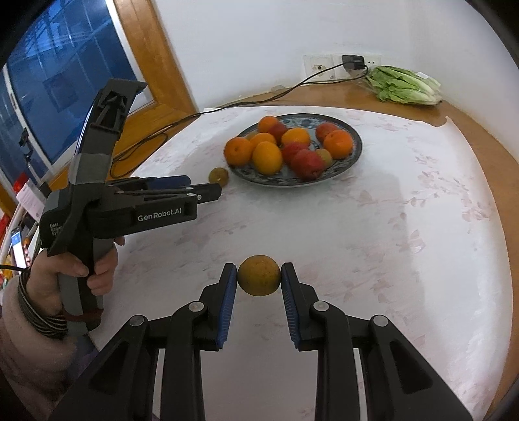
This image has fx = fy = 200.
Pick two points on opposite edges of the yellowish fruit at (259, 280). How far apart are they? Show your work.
Real span ≈ 2.5 cm
Edges: (259, 255), (259, 296)
Apparent span = 296 - 255 = 41 px
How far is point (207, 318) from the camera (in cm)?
7.5
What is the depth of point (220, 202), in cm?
22.4
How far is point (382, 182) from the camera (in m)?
0.19
